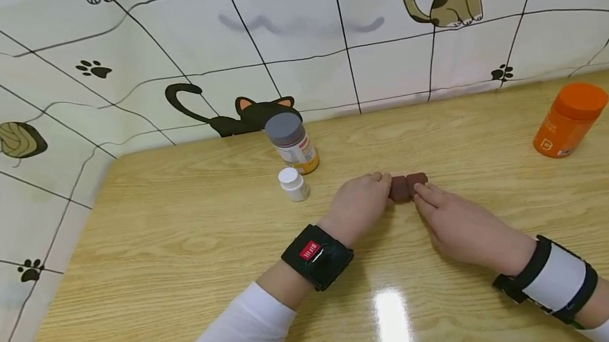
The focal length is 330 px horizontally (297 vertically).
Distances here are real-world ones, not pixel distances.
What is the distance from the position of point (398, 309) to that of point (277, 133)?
11.43 inches

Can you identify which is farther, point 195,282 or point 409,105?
point 409,105

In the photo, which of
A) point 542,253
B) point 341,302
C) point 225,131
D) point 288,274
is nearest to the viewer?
point 542,253

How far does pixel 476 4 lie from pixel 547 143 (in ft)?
0.739

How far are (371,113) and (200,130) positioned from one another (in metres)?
0.311

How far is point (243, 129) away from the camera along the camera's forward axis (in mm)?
616

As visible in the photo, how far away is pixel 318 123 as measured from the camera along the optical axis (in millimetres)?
603

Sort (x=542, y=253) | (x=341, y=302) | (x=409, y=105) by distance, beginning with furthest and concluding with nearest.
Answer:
(x=409, y=105), (x=341, y=302), (x=542, y=253)

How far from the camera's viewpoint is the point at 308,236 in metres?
0.368

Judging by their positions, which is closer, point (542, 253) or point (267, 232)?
point (542, 253)

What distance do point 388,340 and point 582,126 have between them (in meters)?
0.366

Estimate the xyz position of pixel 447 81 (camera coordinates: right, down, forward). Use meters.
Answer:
(0.228, -0.161, 0.503)

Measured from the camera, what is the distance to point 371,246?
1.410 feet

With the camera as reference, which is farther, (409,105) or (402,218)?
(409,105)

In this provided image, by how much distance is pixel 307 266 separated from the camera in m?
0.347

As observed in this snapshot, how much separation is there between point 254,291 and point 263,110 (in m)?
0.337

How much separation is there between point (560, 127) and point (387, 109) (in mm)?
263

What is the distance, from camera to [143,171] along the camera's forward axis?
64.0cm

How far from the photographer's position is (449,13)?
1.307ft

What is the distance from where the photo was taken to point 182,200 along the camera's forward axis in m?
0.566

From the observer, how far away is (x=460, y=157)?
470 mm

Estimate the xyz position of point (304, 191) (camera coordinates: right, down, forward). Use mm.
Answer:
(1, 34, 497)

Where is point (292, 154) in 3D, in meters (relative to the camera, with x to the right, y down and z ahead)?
(-0.017, -0.027, 0.482)
